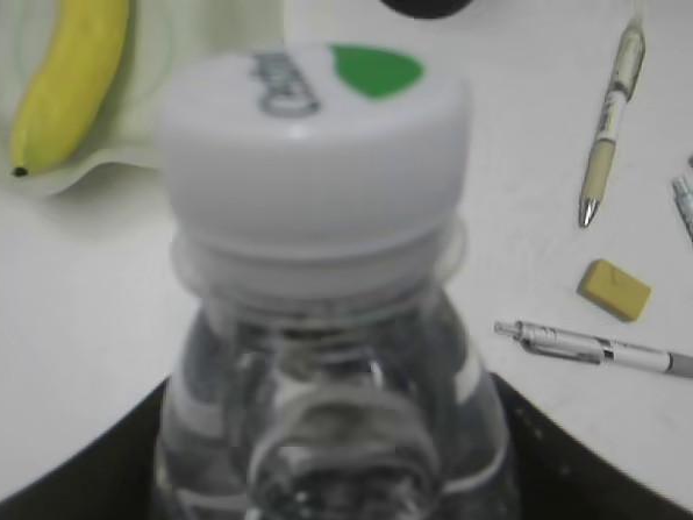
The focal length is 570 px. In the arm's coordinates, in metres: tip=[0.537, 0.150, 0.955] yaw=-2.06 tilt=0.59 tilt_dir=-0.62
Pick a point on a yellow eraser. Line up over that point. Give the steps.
Yellow eraser: at (616, 291)
Where the gripper would land: (297, 402)
Offset right in the image: about 0.172 m
Offset up in the image: about 0.061 m
Image right, in the arm's axes = (cos(yaw), sin(yaw)) = (cos(-2.06), sin(-2.06)) = (-0.470, -0.883)
Image up, in the arm's axes = (-sin(yaw), cos(yaw)) = (0.883, -0.470)
Move = offset right * image right + offset up * image up = 0.172 * (-0.470, -0.883) + 0.061 * (0.883, -0.470) = (-0.027, -0.181) m
Goal = tip + move = (0.537, 0.150) + (-0.027, -0.181) = (0.510, -0.031) m
Distance to move = sqrt((-0.027)^2 + (-0.181)^2) = 0.183 m
Lined up to begin with (within 0.02 m)? 0.183 >= 0.02, so no
